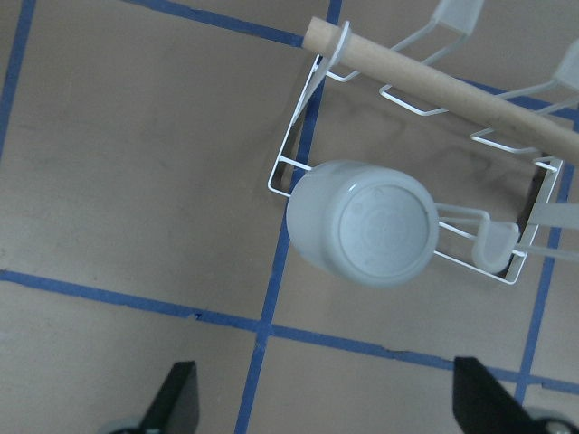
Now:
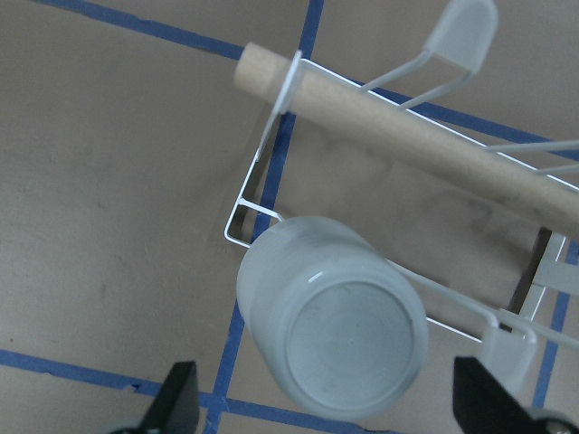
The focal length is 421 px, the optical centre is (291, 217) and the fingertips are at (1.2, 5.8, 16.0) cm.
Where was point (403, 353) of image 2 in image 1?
[421, 236]
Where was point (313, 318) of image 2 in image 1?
[357, 212]
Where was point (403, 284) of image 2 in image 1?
[420, 188]
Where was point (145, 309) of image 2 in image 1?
[203, 251]
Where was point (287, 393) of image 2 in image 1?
[340, 268]
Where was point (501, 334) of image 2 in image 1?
[492, 224]
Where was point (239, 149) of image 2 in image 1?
[277, 116]
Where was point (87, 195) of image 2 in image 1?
[152, 157]
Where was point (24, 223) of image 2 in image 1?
[103, 181]
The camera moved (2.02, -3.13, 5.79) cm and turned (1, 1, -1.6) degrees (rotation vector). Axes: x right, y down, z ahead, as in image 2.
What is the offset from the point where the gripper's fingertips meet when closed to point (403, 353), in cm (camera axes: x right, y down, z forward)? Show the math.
Match in image 1: (421, 236)
Lens distortion: small
With the camera's turn undone = (421, 236) rotated by (-1, -1, 1.6) degrees = (412, 247)
Shift in y = 247 - 353 = -106 px
Pixels from centre = 247 - 217 = 30 px
Depth = (focal length * move down - pixels from centre * move ahead) / shift = (421 * (-3.13) - 30 * 5.79) / (-106) = (-1317.73 - 173.7) / (-106) = -1491.43 / (-106) = 14.1 cm
Right of the camera = (x - centre x) * depth / focal length = (403 - 291) * 14.1 / 421 = 3.8 cm
Down from the camera = (y - centre y) * depth / focal length = (353 - 217) * 14.1 / 421 = 4.6 cm
From the fingertips = (right, down, depth) - fingertips = (3.8, 4.6, 14.1) - (1.2, 5.8, 16.0) = (2.6, -1.2, -1.9) cm
Would the fingertips close on that exact spot? maybe
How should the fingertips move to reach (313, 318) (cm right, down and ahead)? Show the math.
Match in image 1: (357, 212)
Lens distortion: small
With the camera's turn undone = (357, 212) rotated by (-1, -1, 1.6) degrees = (350, 221)
Shift in y = 221 - 318 = -97 px
Pixels from centre = 221 - 217 = 4 px
Depth = (focal length * move down - pixels from centre * move ahead) / shift = (421 * (-3.13) - 4 * 5.79) / (-97) = (-1317.73 - 23.16) / (-97) = -1340.89 / (-97) = 13.8 cm
Right of the camera = (x - centre x) * depth / focal length = (313 - 291) * 13.8 / 421 = 0.7 cm
Down from the camera = (y - centre y) * depth / focal length = (318 - 217) * 13.8 / 421 = 3.3 cm
From the fingertips = (right, down, depth) - fingertips = (0.7, 3.3, 13.8) - (1.2, 5.8, 16.0) = (-0.5, -2.5, -2.2) cm
Would the fingertips close on that exact spot? no
